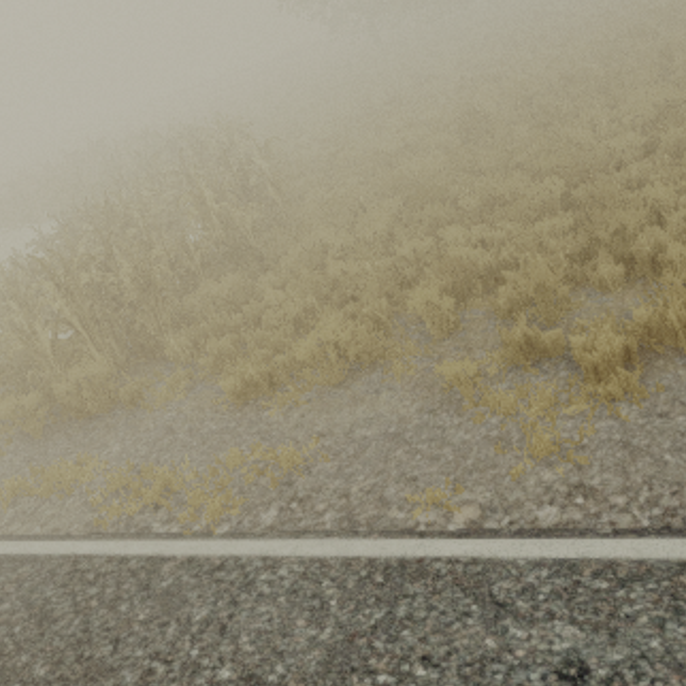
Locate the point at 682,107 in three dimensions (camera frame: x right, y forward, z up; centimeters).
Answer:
(557, 1046, 385)

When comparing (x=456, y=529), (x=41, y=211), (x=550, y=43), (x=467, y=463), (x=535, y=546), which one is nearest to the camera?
(x=535, y=546)

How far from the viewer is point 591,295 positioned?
23.1 ft

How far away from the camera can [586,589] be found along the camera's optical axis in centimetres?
394

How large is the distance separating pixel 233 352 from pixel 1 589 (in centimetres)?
354

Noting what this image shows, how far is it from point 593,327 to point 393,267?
381cm

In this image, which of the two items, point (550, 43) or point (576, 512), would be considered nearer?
point (576, 512)

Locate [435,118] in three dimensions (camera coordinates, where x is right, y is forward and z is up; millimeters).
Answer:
(2096, 14719, 5041)

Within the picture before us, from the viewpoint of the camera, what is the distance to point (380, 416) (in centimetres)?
653

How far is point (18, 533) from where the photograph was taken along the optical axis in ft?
23.4

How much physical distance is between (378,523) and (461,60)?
19471 mm

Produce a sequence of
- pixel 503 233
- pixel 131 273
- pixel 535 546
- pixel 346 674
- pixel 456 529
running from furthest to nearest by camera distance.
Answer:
pixel 131 273
pixel 503 233
pixel 456 529
pixel 535 546
pixel 346 674

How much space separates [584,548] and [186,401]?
5.35m

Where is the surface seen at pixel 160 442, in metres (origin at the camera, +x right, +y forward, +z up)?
(-1.95, 7.74, -1.05)

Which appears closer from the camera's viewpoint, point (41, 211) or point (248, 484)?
point (248, 484)

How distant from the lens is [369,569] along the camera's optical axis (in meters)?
4.73

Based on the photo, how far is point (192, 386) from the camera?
864 centimetres

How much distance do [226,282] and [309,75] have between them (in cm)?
2715

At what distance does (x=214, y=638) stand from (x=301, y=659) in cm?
73

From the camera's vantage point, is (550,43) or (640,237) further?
(550,43)

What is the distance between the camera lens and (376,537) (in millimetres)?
5008

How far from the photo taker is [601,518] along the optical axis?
4487mm
